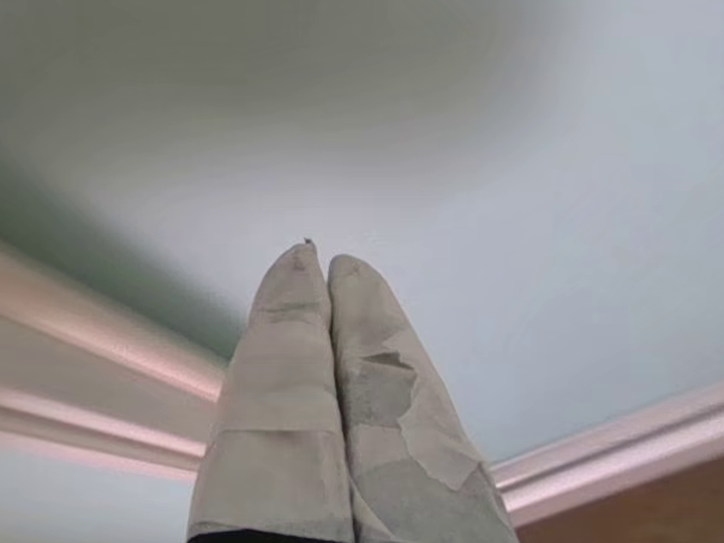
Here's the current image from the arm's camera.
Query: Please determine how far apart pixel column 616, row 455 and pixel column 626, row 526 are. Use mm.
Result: 101 mm.
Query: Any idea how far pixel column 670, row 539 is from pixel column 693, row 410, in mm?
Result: 150 mm.
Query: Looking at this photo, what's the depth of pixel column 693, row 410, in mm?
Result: 728 mm.
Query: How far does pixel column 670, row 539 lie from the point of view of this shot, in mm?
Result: 787 mm.
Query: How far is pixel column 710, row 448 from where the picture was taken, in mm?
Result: 782 mm.
